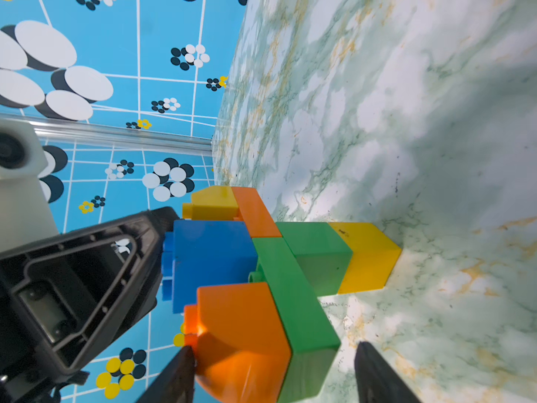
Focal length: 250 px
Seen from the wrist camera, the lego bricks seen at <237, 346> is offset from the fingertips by 0.01 m to the left.
